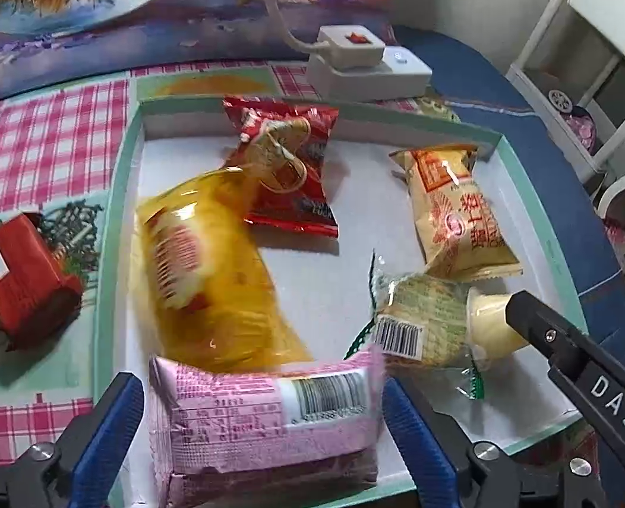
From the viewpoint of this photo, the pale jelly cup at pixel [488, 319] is 181 mm away.
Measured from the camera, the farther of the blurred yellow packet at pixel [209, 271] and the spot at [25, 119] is the spot at [25, 119].
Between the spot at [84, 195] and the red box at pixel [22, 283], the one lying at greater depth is the spot at [84, 195].
